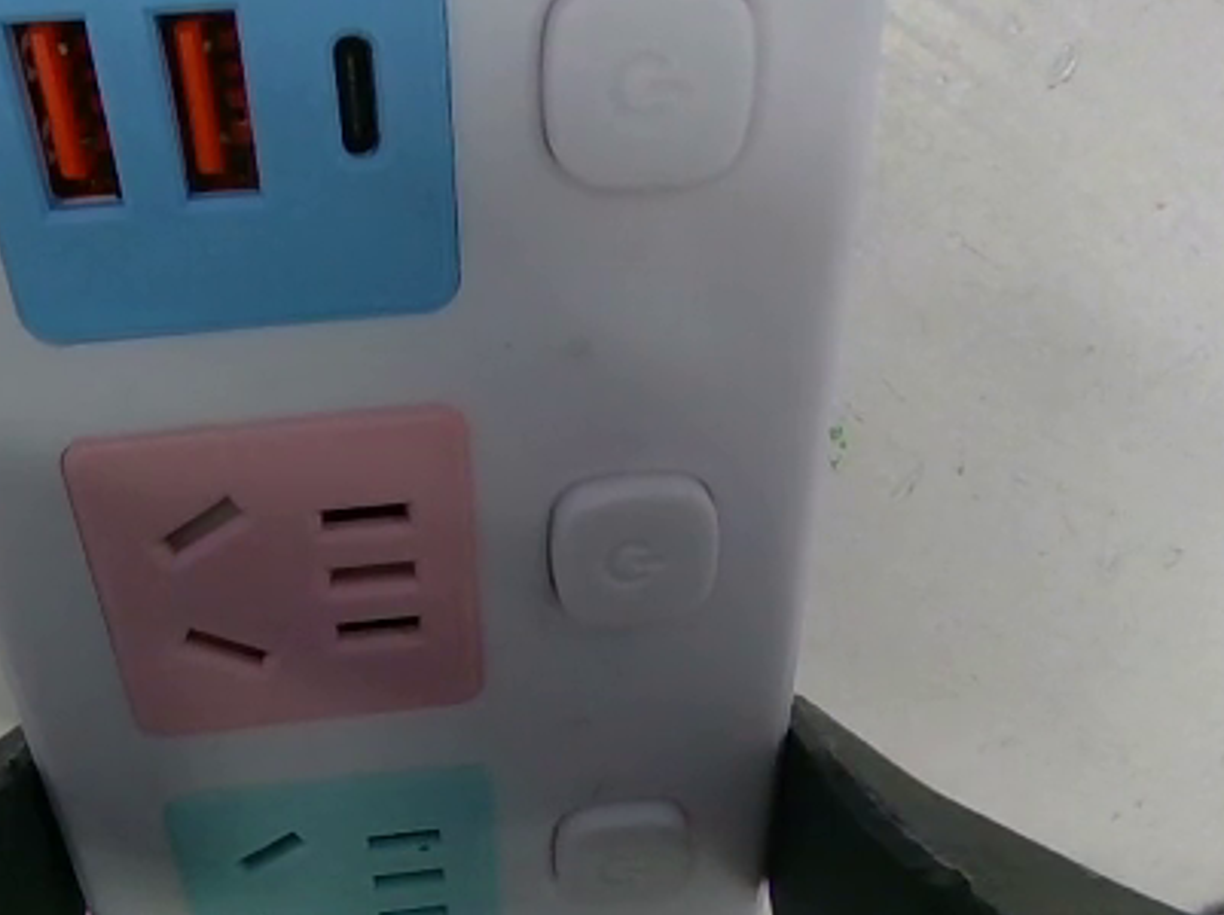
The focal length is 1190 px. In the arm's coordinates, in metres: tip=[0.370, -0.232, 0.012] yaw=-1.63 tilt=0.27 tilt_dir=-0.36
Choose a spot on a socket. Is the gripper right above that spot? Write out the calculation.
Socket: at (282, 568)
Where the gripper would land: (442, 715)
Error right in the image ≈ -0.014 m
Error up in the image ≈ 0.040 m
Image right, in the arm's axes = (cos(yaw), sin(yaw)) = (cos(-1.63), sin(-1.63)) = (-0.059, -0.998)
Image up, in the arm's axes = (-sin(yaw), cos(yaw)) = (0.998, -0.059)
Move = error right × image right + error up × image up = -0.014 × (-0.059, -0.998) + 0.040 × (0.998, -0.059) = (0.041, 0.012) m
Target = tip + move = (0.370, -0.232) + (0.041, 0.012) = (0.411, -0.220) m
Length of the move = √(0.041² + 0.012²) = 0.043 m
Lined up (within 0.02 m)? 0.043 ≥ 0.02, so no
